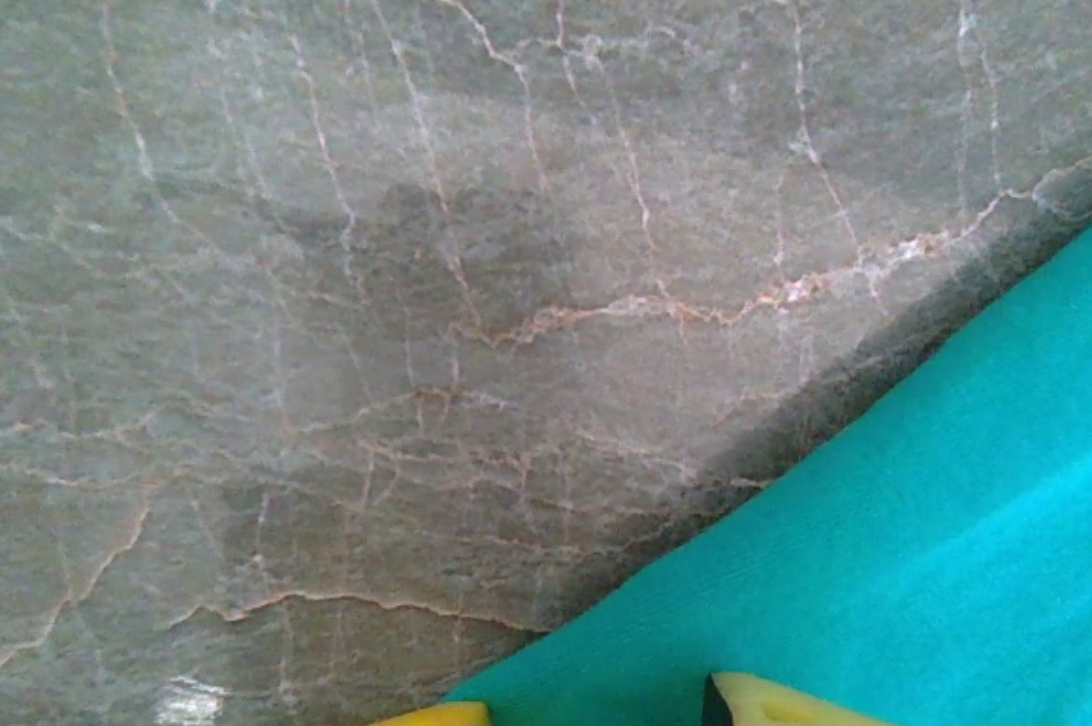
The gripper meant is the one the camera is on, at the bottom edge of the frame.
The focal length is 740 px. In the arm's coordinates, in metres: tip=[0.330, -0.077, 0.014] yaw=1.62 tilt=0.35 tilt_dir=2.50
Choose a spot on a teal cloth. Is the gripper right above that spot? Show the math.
Teal cloth: pixel (966, 570)
Going straight down, the gripper lands at: (592, 711)
Offset right in the picture: about 0.053 m
Offset up in the picture: about 0.014 m
Picture right, in the arm's axes = (cos(yaw), sin(yaw)) = (cos(1.62), sin(1.62)) = (-0.049, 0.999)
Picture up, in the arm's axes = (-sin(yaw), cos(yaw)) = (-0.999, -0.049)
Move = offset right * picture right + offset up * picture up = 0.053 * (-0.049, 0.999) + 0.014 * (-0.999, -0.049) = (-0.017, 0.052) m
Target = tip + move = (0.330, -0.077) + (-0.017, 0.052) = (0.313, -0.025) m
Length of the move = sqrt((-0.017)^2 + 0.052^2) = 0.055 m
Lined up (within 0.02 m)? 0.055 >= 0.02, so no
